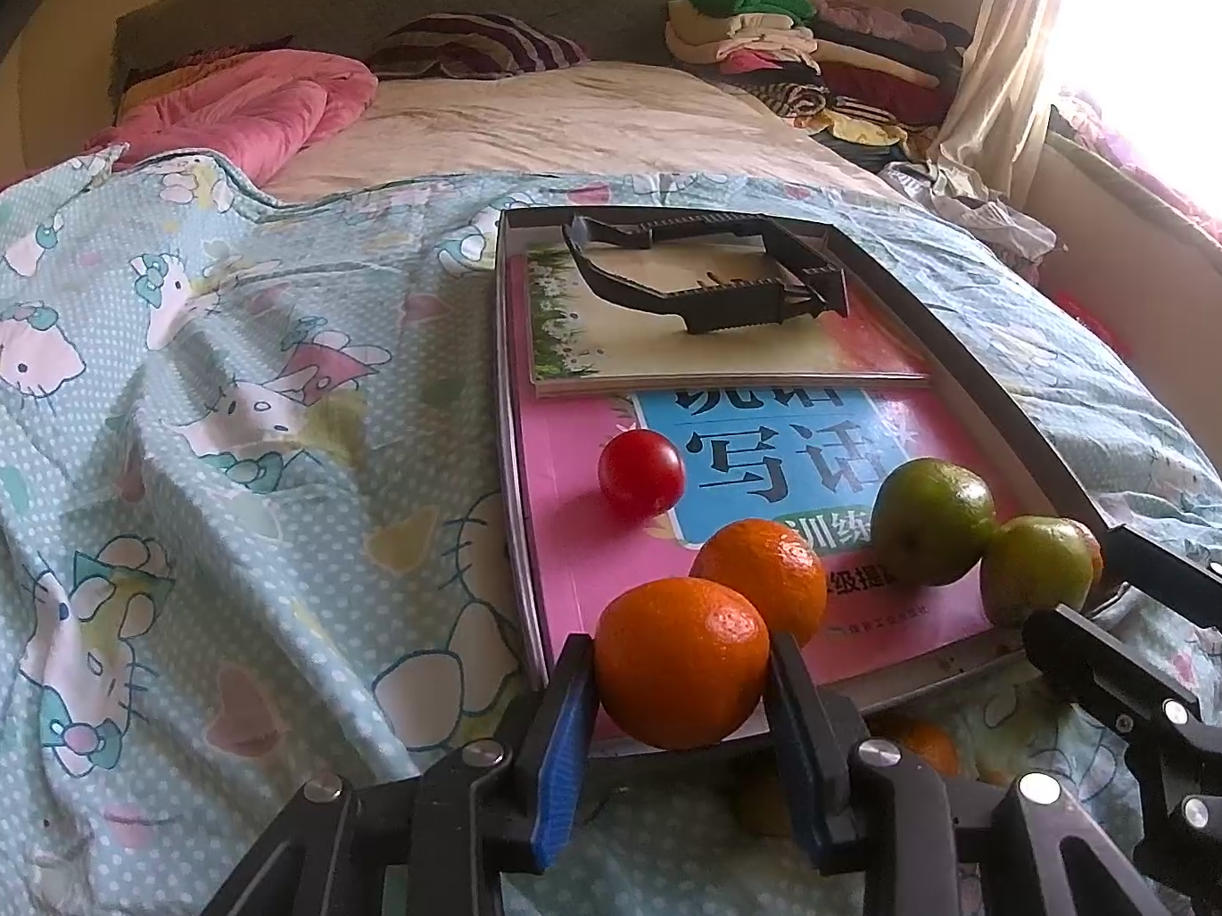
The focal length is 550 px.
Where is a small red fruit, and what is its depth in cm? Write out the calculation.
Location: (639, 468)
Edge pixels: (626, 431), (654, 515)
Span in the image = √((654 - 626)² + (515 - 431)²) = 89 px
Physical span ≈ 2.9 cm
Distance from the camera = focal length × physical span / span in the image = 550 × 2.9 / 89 = 17.9 cm
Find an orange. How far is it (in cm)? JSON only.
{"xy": [679, 649], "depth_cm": 10.0}
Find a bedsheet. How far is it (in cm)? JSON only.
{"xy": [243, 565], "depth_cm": 11.3}
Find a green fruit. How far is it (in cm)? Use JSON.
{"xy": [931, 524], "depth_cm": 16.1}
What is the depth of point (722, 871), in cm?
12.0
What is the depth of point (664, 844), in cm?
12.3
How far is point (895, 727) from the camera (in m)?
0.14
